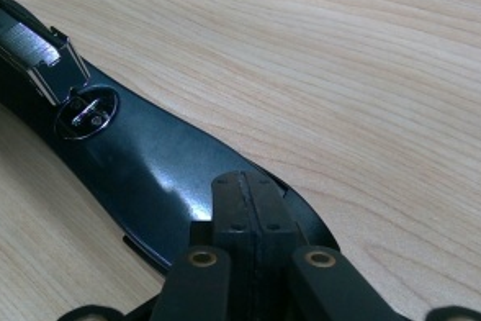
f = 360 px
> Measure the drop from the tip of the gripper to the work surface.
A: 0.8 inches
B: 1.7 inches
A
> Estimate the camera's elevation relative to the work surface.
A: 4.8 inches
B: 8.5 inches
A
